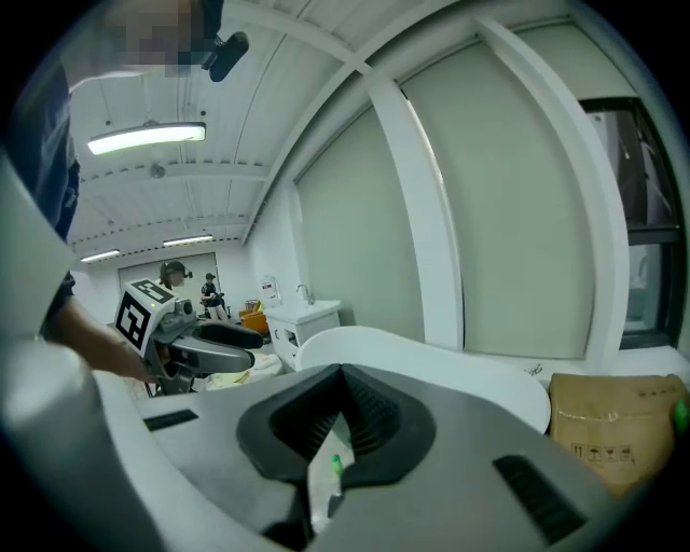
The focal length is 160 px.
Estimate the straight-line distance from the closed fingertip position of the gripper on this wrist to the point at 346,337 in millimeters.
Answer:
1118

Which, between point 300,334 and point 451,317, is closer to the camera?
point 451,317

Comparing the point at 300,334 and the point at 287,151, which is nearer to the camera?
the point at 300,334

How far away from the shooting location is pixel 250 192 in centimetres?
247.6

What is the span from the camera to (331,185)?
5.023 feet

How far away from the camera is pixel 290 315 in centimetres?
135.9

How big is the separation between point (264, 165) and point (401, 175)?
2.10 meters

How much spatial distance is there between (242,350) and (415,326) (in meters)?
1.16

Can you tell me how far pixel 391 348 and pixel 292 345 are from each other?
90.0cm

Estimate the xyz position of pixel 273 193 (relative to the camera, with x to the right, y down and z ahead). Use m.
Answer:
(-1.178, -1.410, 2.339)

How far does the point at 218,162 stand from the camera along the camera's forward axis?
59.95 inches

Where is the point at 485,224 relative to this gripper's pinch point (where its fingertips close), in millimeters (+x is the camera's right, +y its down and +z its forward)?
(761, -355, 595)

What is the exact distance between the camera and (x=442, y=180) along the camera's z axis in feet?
2.68

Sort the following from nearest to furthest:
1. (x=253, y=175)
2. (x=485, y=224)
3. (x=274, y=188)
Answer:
(x=485, y=224) → (x=253, y=175) → (x=274, y=188)

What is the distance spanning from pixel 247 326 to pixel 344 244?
102.86 inches

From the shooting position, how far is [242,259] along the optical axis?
4.49m

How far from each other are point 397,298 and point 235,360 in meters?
1.16

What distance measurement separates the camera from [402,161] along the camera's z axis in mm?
844

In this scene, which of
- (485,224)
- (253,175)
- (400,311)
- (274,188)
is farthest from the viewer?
(274,188)

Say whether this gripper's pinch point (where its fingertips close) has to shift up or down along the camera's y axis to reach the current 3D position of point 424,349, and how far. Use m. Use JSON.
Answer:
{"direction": "down", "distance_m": 0.361}

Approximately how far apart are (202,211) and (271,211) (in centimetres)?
160.1

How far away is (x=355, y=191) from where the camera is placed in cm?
132.3

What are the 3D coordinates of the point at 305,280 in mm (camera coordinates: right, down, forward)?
(-529, 5, 2099)

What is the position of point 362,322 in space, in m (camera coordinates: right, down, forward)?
(0.158, 0.403, 1.520)

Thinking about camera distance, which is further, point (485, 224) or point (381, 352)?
point (381, 352)

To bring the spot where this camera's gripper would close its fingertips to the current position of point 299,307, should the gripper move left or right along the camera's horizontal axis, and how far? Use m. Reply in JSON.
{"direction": "left", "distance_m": 0.494}

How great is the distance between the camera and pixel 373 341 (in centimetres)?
111.0
